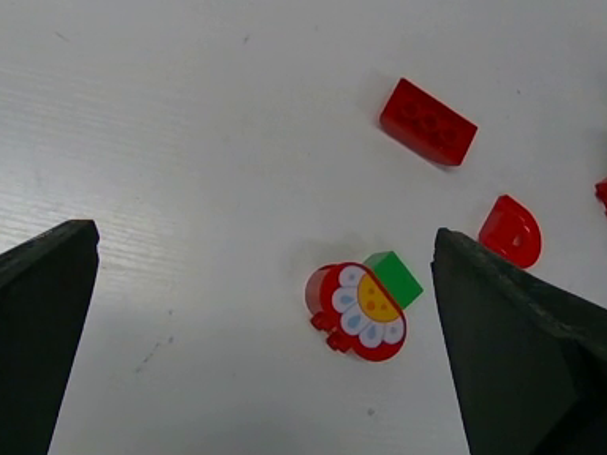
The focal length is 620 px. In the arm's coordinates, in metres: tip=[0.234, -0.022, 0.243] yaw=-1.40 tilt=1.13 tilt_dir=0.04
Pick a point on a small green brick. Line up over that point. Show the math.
Small green brick: at (392, 274)
Where the gripper would land: (175, 284)
Offset right in the picture: about 0.126 m
Offset up in the picture: about 0.008 m
Picture right, in the arm's axes = (cos(yaw), sin(yaw)) = (cos(-1.40), sin(-1.40)) = (0.170, -0.985)
Picture up, in the arm's axes = (-sin(yaw), cos(yaw)) = (0.985, 0.170)
Move = offset right * picture right + offset up * picture up = 0.126 * (0.170, -0.985) + 0.008 * (0.985, 0.170) = (0.029, -0.123) m
Target = tip + move = (0.234, -0.022) + (0.029, -0.123) = (0.263, -0.145) m
Length of the move = sqrt(0.029^2 + (-0.123)^2) = 0.126 m
Lined up before moving (within 0.02 m)? 0.126 >= 0.02, so no
